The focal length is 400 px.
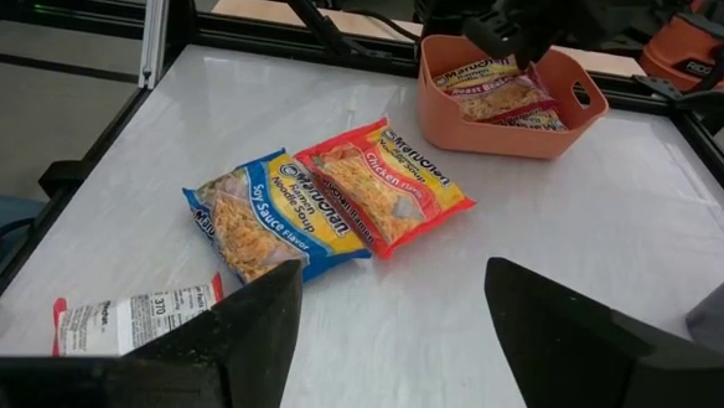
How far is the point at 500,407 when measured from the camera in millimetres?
291

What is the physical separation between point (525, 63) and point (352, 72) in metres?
0.23

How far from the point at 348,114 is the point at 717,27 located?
100.89 inches

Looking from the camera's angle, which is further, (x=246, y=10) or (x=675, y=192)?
(x=246, y=10)

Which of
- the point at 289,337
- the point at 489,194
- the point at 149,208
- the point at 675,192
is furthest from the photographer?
the point at 675,192

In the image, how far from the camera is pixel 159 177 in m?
0.39

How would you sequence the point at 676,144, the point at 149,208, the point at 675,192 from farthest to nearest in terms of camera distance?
the point at 676,144, the point at 675,192, the point at 149,208

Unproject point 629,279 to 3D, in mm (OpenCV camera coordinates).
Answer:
(255, 72, 386)

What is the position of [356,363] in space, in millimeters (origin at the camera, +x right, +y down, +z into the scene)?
(-4, 118, 297)

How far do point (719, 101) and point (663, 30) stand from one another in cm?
227.9

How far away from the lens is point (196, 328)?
0.07 metres

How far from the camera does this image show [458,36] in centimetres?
52.9

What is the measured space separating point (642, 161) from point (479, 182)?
23.9cm

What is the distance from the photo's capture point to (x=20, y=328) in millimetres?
278

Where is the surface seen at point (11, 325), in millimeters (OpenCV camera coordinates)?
(-249, 86, 278)

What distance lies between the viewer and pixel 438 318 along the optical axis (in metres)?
0.33

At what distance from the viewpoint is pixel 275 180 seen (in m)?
0.36

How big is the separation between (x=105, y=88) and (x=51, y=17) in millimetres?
1421

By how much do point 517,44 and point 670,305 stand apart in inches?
11.02

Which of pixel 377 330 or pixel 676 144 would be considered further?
pixel 676 144

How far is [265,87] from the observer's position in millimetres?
518

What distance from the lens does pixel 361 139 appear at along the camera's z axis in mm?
420

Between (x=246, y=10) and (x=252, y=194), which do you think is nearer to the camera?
(x=252, y=194)
